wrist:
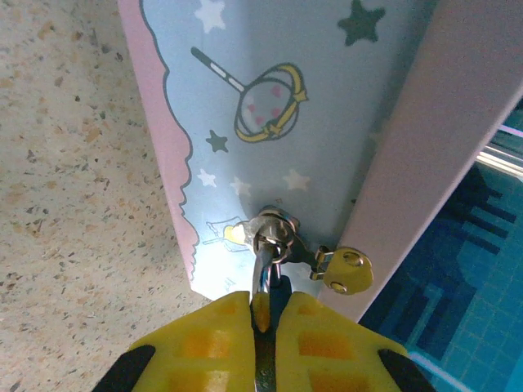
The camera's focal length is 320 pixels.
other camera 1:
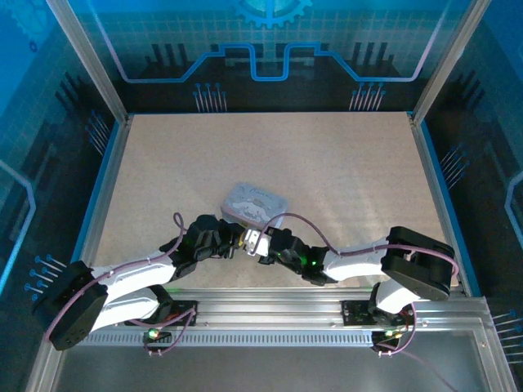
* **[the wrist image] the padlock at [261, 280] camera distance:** 9 cm
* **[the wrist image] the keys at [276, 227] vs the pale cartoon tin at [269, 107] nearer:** The pale cartoon tin
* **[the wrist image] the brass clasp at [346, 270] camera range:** 9 cm
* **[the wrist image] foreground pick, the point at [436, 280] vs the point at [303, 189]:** The point at [303, 189]
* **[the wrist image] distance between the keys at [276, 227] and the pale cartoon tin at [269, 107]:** 4 cm
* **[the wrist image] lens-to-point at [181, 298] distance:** 21 cm
